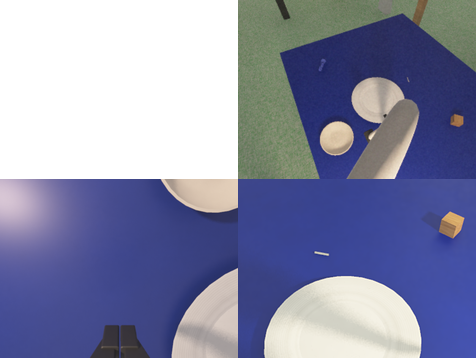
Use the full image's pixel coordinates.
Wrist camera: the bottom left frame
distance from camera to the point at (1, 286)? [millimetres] 206 mm.
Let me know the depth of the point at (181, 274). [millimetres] 211 mm.
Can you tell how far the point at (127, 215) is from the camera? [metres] 0.195 m.
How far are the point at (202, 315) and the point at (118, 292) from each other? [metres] 0.111 m.
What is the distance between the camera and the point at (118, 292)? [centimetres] 21.3 cm.
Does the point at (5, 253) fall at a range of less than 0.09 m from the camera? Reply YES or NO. NO.
